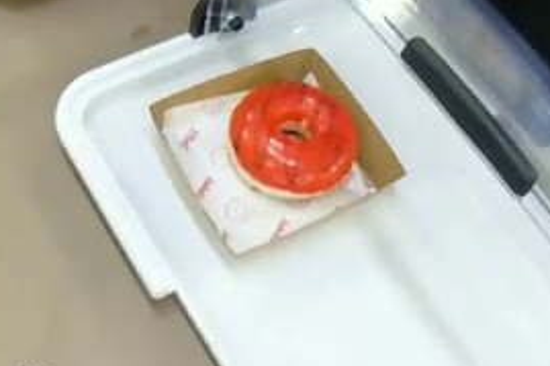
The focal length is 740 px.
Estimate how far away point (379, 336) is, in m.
0.482
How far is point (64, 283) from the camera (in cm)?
48.2
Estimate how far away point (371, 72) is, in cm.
59.3
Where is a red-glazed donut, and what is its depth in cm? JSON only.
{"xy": [293, 138], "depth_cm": 51.7}
